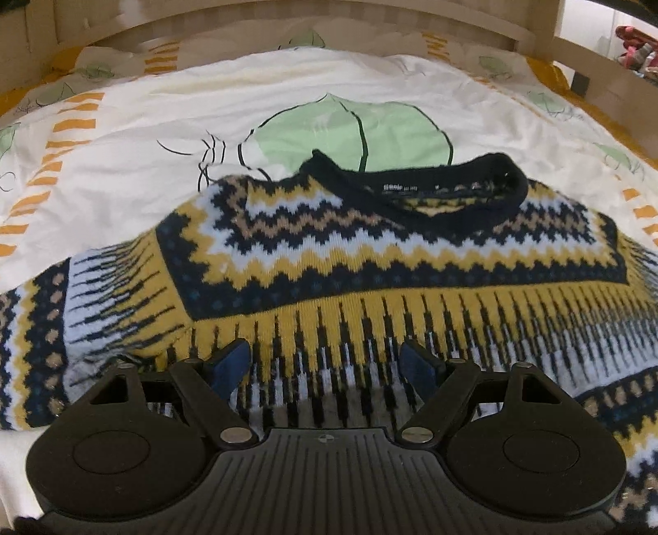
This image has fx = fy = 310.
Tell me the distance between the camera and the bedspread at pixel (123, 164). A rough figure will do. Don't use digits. Eleven inches
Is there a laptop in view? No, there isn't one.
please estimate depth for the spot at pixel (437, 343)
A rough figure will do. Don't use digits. Six inches
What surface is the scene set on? A bed with patterned white bedding
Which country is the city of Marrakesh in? Marrakesh is in Morocco.
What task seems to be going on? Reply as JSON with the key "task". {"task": "handling or folding a sweater"}
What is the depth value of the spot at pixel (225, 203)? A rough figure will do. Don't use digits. Eight inches
